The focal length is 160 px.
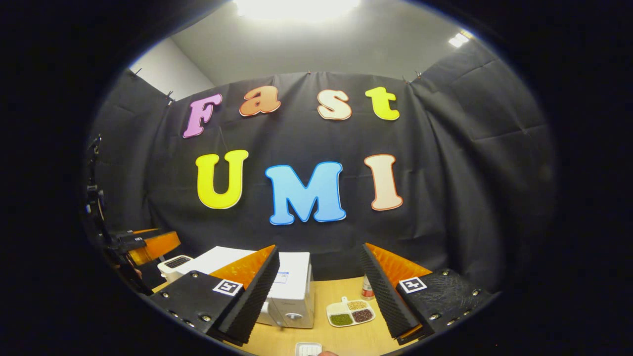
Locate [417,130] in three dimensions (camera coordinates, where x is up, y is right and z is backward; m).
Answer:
(0.328, 0.568, -0.734)

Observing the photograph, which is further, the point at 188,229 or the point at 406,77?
the point at 406,77

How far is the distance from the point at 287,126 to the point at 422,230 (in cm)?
91.6

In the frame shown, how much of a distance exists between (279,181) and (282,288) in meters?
0.511

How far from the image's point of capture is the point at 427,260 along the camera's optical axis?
609 mm

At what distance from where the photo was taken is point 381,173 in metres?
0.731

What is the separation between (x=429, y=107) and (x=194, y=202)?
1.455 meters

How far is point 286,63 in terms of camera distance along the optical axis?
4.760ft

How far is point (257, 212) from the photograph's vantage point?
26.79 inches

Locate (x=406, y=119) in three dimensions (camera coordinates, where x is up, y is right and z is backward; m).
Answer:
(0.403, 0.519, -0.756)

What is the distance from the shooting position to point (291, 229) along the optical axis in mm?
686

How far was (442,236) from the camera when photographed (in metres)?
0.610

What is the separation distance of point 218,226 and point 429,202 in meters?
1.087

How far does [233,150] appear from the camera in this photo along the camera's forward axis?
68.7cm

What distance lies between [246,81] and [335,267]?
129.6 centimetres

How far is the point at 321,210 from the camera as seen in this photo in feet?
2.317

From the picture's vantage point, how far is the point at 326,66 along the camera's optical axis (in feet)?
5.051

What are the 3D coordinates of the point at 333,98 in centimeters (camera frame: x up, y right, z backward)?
(51.8, 8.5, -76.5)

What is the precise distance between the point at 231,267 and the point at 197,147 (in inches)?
34.32
